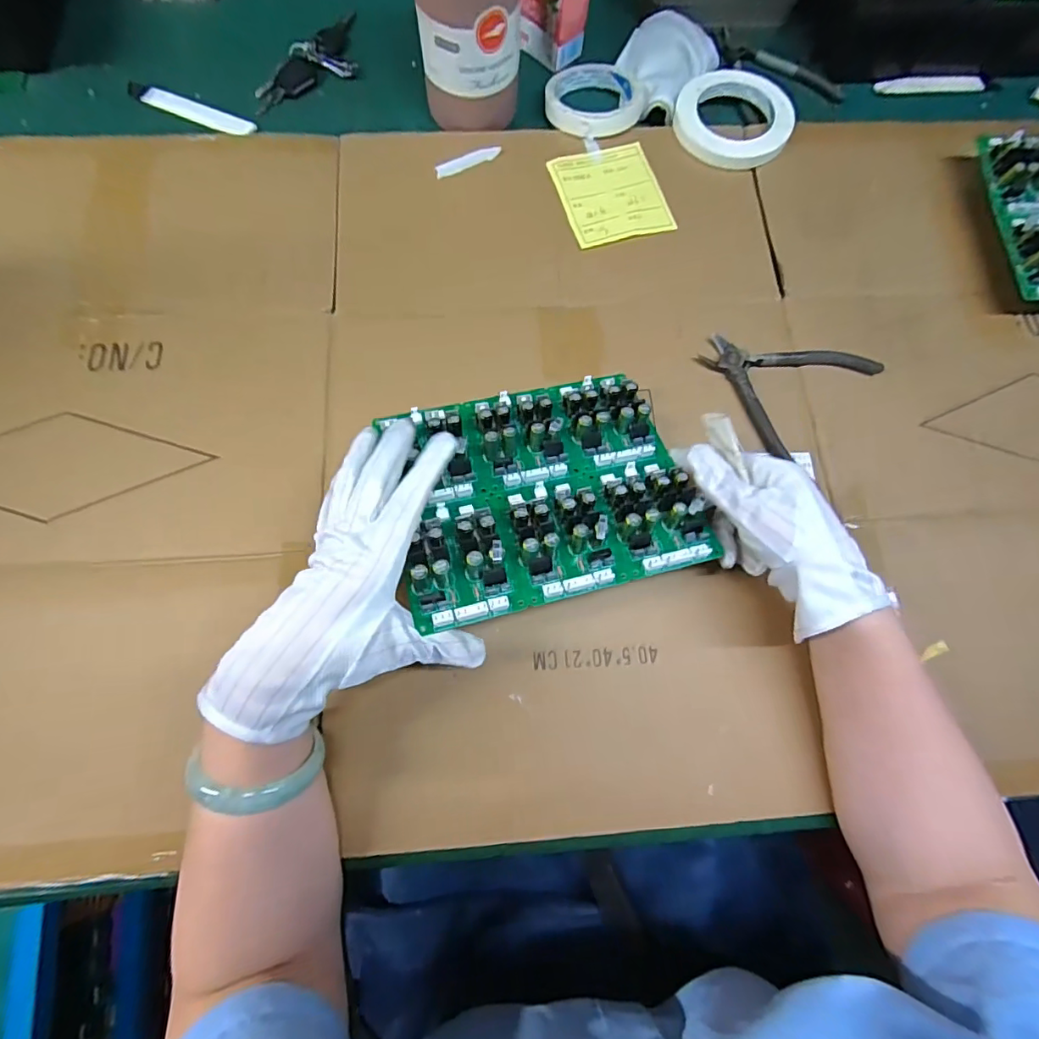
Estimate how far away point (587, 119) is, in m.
0.500
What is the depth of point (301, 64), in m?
0.513
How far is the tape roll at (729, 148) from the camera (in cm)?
50.7
